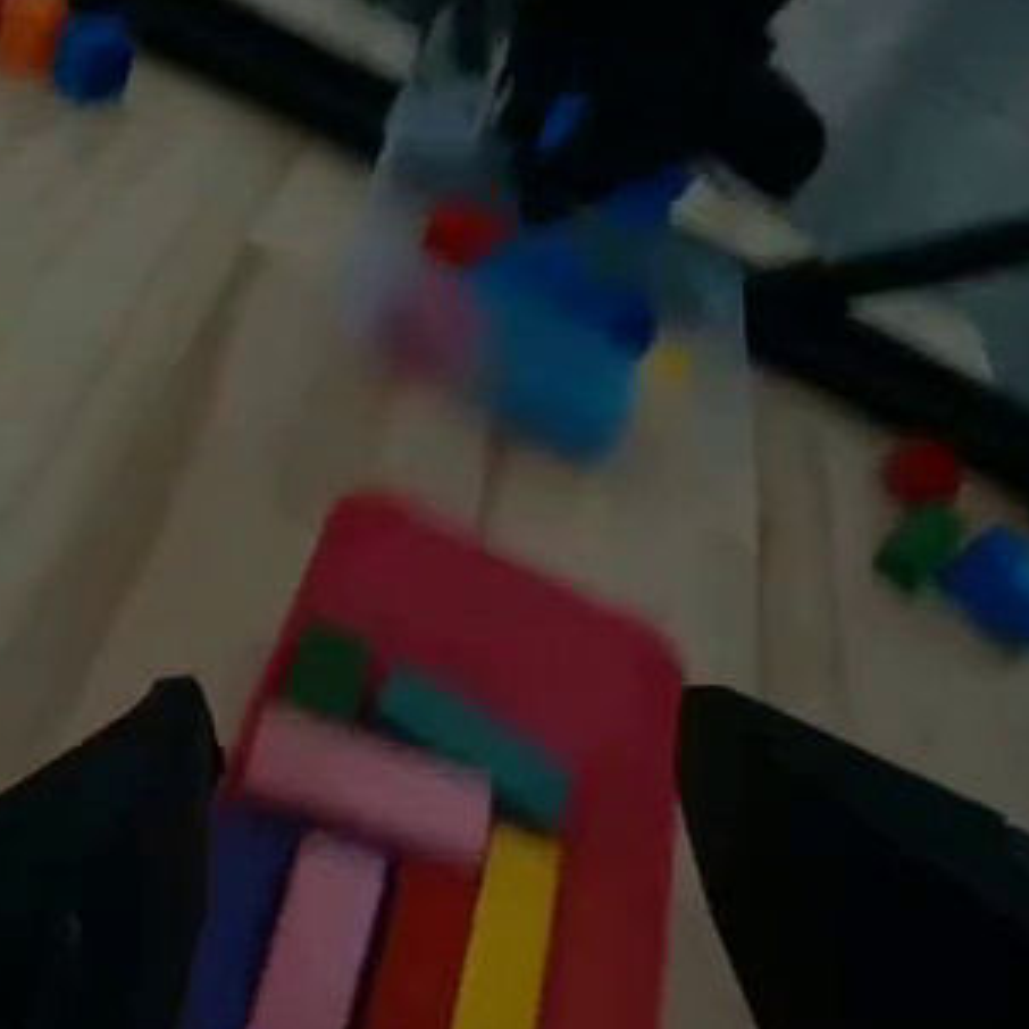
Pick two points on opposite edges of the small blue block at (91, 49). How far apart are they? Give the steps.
True span ≈ 4.0 cm
Edges: (91, 15), (91, 103)
Apparent span = 103 - 15 = 88 px
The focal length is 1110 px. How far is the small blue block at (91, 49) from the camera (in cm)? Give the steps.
Distance from the camera = focal length · true span / apparent span = 1110 · 4.0 / 88 = 50.5 cm
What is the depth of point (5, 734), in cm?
32.6
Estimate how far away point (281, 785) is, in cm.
31.6
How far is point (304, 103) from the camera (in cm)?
59.7
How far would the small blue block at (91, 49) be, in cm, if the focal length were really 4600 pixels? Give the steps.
Distance from the camera = focal length · true span / apparent span = 4600 · 4.0 / 88 = 209.1 cm
